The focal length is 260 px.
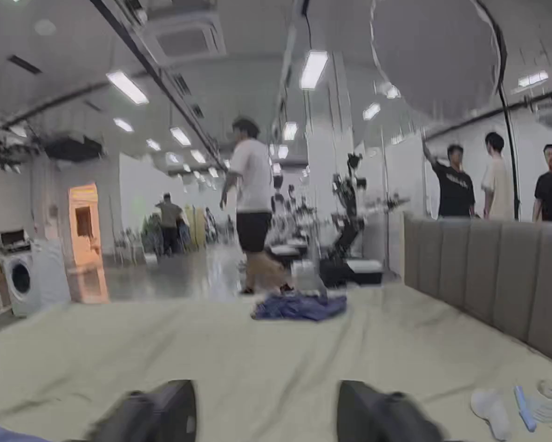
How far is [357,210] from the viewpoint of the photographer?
107.56 inches

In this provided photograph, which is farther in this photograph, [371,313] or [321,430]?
[371,313]

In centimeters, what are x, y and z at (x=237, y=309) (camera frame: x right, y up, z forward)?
(-16.1, -36.8, 106.1)

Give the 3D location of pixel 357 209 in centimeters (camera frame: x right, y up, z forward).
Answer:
(85.9, 14.4, 272.8)

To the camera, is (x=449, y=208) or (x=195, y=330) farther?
(x=449, y=208)

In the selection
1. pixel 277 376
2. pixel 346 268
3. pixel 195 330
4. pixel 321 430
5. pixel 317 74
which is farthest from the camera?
pixel 317 74

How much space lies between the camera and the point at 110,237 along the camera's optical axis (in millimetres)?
6716

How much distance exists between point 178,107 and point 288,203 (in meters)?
3.849

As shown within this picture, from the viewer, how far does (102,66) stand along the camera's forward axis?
481.2cm

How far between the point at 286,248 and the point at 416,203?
7.662 feet

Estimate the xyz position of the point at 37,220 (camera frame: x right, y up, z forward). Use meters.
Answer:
(-6.662, 0.403, 5.512)

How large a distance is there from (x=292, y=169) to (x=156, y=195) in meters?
4.254

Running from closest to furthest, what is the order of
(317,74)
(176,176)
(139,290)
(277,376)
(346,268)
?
(277,376)
(346,268)
(139,290)
(317,74)
(176,176)

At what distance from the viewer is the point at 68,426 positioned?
28.5 cm

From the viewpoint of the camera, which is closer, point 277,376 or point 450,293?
point 277,376

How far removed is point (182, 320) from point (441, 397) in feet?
2.945

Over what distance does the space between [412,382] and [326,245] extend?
4.599m

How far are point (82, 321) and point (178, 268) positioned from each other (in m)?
4.199

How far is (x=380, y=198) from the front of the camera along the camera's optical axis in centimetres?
381.7

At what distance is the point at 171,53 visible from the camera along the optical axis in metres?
3.154

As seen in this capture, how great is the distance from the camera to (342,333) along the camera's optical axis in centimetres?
76.3

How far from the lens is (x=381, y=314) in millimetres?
906

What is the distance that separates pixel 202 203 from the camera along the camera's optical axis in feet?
25.805
